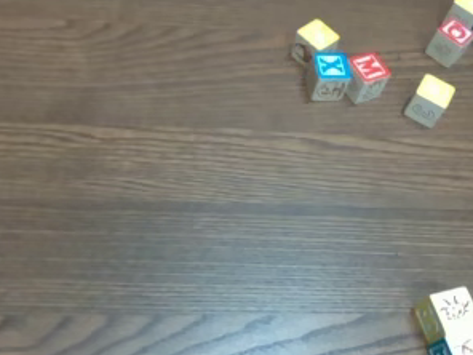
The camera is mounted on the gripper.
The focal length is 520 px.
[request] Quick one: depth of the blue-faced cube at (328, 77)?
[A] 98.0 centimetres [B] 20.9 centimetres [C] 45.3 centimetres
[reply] C
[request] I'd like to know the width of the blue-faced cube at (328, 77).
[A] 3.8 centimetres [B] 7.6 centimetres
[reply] A
